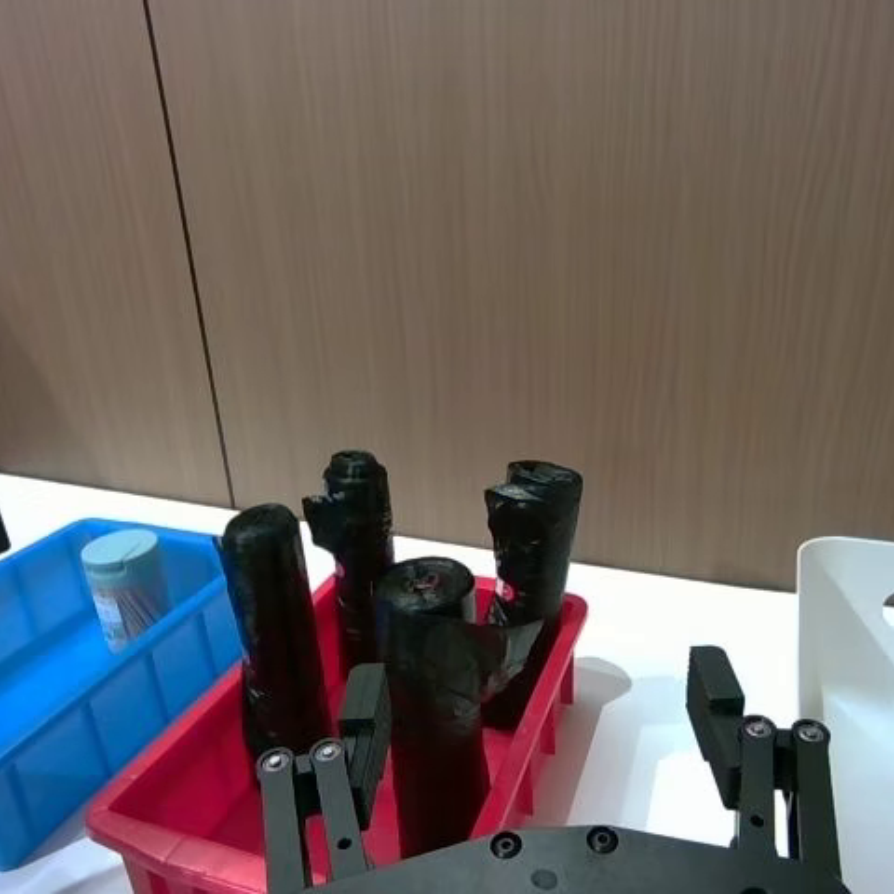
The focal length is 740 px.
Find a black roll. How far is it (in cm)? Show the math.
Position in the image: (261, 557)
Edges: (241, 635), (313, 625)
Span in the image = √((313 − 241)² + (635 − 625)²) = 73 px
True span ≈ 3.6 cm
Distance = focal length × true span ÷ span in the image = 740 × 3.6 ÷ 73 = 36.5 cm
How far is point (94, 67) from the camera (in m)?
0.64
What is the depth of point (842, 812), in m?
0.40
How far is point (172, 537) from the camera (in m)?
0.55
